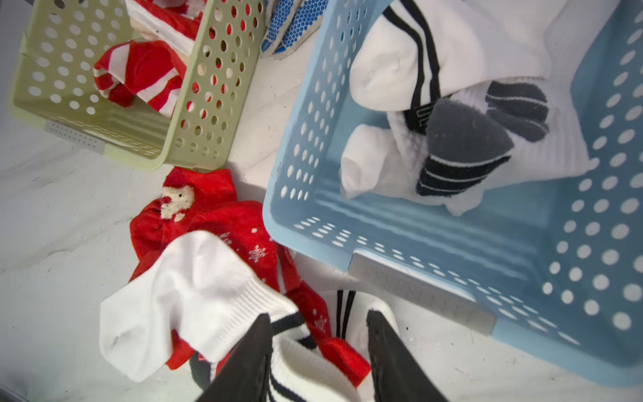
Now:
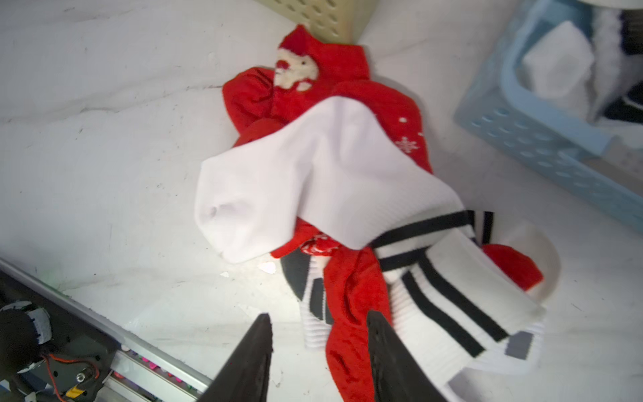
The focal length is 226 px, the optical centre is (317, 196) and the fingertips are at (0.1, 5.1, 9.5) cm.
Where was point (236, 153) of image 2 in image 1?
[125, 290]
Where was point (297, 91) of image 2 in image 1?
[175, 222]
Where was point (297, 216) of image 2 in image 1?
[175, 335]
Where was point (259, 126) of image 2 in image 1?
[145, 260]
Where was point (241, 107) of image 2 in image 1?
[142, 238]
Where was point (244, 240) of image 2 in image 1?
[141, 361]
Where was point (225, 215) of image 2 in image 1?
[124, 343]
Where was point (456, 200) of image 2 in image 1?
[286, 305]
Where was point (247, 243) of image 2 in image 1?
[143, 364]
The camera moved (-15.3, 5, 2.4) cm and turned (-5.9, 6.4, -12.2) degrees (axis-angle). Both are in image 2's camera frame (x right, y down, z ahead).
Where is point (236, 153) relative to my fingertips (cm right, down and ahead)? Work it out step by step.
In image 1: (125, 290)
Lens distortion: small
Without the rotation = (125, 290) rotated by (5.9, -6.4, 12.2) degrees = (69, 225)
Disparity in x = 69 − 236 = -167 px
Pixels from centre = 69 − 317 = -248 px
Depth = (focal length × move right − pixels from centre × move ahead) ÷ disparity = (226 × (-15.3) − (-248) × 2.4) ÷ (-167) = (-3457.8 − (-595.2)) ÷ (-167) = -2862.6 ÷ (-167) = 17.1 cm
Right of the camera ≈ -6.1 cm
Down from the camera ≈ -3.0 cm
Offset = (right, down, depth) − fingertips = (-6.1, -3.0, 17.1) − (0.1, 5.1, 9.5) = (-6.2, -8.1, 7.6) cm
Is that point where the fingertips would close? no
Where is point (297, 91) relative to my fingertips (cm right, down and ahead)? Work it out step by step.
In image 1: (175, 222)
Lens distortion: small
Without the rotation = (175, 222) rotated by (5.9, -6.4, 12.2) degrees = (137, 164)
Disparity in x = 137 − 297 = -160 px
Pixels from centre = 137 − 317 = -180 px
Depth = (focal length × move right − pixels from centre × move ahead) ÷ disparity = (226 × (-15.3) − (-180) × 2.4) ÷ (-160) = (-3457.8 − (-432)) ÷ (-160) = -3025.8 ÷ (-160) = 18.9 cm
Right of the camera ≈ -1.6 cm
Down from the camera ≈ -8.2 cm
Offset = (right, down, depth) − fingertips = (-1.6, -8.2, 18.9) − (0.1, 5.1, 9.5) = (-1.7, -13.3, 9.4) cm
Is that point where the fingertips would close? no
